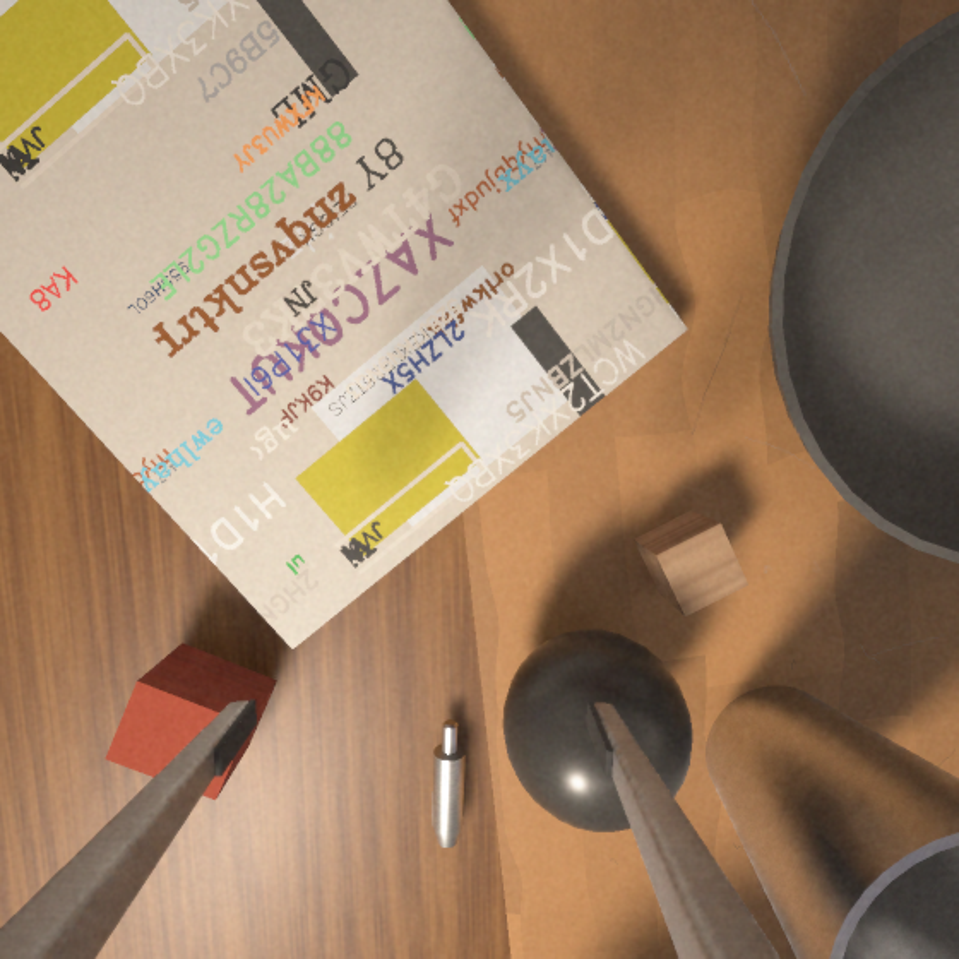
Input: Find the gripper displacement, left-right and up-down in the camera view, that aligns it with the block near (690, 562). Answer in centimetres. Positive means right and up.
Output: [8, 2]
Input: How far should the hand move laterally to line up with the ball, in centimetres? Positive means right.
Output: 4
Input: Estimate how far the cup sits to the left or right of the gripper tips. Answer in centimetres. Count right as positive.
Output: 10
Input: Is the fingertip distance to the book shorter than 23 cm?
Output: Yes
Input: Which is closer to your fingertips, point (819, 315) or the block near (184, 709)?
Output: block near (184, 709)
